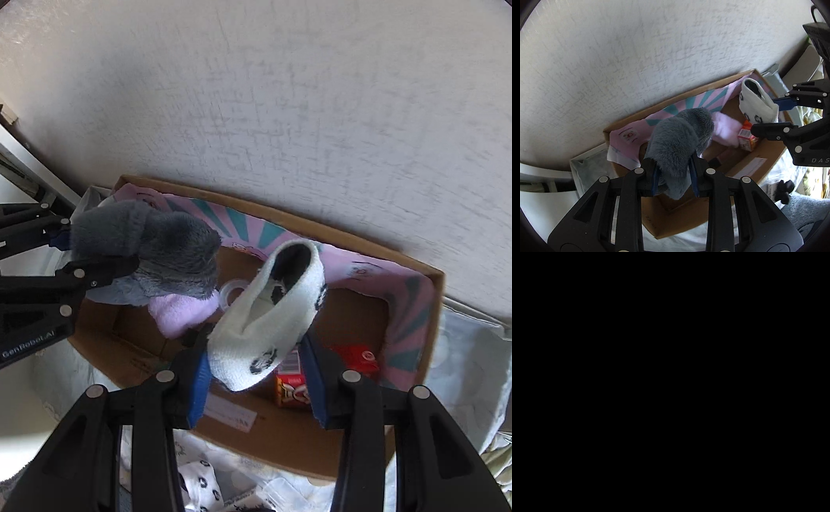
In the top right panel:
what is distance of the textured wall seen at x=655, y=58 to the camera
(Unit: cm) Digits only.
10.5
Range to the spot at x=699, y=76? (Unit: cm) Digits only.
16.5
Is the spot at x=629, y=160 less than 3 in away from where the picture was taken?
no
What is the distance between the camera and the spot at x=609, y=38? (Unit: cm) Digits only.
6.4
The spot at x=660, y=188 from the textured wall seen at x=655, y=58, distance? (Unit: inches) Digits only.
5.0
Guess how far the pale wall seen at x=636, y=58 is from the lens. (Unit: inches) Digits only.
3.7
